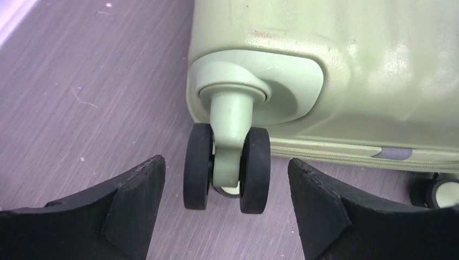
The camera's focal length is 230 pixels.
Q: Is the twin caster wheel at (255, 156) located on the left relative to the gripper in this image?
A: no
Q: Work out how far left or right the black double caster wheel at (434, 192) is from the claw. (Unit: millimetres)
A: Around 277 millimetres to the right.
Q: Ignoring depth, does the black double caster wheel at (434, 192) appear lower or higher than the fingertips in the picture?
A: In the picture, the black double caster wheel at (434, 192) appears lower than the fingertips.
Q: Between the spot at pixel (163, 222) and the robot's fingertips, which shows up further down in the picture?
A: In the picture, the spot at pixel (163, 222) appears further down.
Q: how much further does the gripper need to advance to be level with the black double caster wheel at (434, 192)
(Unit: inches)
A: Still 2 inches.
